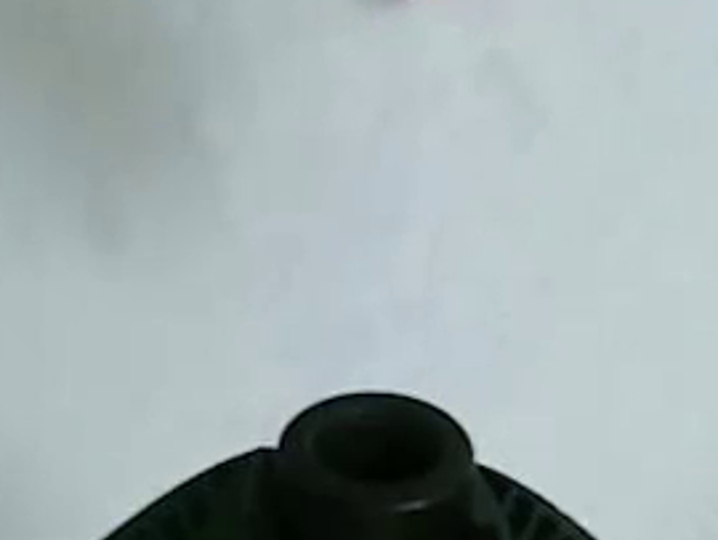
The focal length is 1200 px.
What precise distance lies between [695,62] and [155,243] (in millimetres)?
97

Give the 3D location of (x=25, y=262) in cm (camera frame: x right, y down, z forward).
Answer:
(-5.6, -0.1, 20.3)

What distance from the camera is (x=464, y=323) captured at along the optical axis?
208mm

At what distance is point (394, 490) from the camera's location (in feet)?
0.411

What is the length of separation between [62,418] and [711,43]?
0.420ft

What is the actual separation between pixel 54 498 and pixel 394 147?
8.4 cm

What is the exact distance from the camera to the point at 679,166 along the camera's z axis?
0.207 metres

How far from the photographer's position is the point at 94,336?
0.205 metres

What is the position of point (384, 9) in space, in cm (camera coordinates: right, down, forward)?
(0.4, -4.3, 20.2)

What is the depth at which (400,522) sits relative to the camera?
0.402ft

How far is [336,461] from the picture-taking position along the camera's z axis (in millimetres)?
139

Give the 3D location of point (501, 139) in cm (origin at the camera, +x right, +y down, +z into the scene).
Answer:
(2.4, -2.2, 20.5)

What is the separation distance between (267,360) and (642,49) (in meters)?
0.083

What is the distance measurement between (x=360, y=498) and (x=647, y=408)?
0.332 feet

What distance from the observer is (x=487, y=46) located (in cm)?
20.3

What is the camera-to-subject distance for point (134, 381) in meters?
0.206

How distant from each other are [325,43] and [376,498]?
100mm

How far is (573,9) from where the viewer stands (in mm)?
204
